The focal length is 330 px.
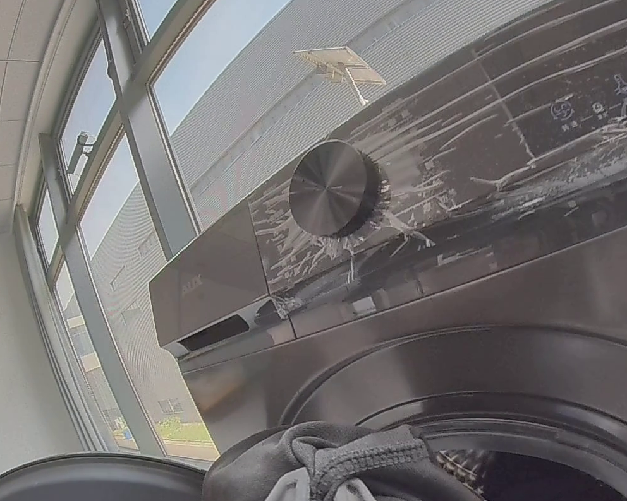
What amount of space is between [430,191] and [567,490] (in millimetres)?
481

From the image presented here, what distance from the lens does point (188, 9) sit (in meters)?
1.207

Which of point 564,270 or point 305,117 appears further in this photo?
point 305,117

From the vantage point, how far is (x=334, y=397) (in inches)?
9.42

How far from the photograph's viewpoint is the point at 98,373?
2400mm

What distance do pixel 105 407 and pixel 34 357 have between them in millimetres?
998

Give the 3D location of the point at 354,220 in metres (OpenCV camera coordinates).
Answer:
(0.024, -0.018, 0.191)

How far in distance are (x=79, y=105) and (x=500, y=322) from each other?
283.4cm

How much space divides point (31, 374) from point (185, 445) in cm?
210.0

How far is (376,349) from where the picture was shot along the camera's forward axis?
0.692 ft

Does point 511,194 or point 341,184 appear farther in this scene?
point 341,184

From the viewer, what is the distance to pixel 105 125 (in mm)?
1700

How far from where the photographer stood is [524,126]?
0.465 feet

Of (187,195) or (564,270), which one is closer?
(564,270)

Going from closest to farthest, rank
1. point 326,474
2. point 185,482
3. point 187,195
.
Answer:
point 326,474 → point 185,482 → point 187,195

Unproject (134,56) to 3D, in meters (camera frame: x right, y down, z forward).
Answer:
(-0.917, -1.041, 1.485)

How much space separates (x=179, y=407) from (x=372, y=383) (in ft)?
6.382

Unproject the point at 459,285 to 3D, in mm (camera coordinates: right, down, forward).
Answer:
(81, 18, 173)

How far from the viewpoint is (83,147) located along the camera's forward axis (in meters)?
1.821

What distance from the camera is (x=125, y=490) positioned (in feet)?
0.729

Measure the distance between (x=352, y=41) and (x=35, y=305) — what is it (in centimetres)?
367.5

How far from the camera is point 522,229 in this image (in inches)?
5.85

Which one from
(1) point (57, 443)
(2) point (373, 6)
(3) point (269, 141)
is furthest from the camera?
(1) point (57, 443)
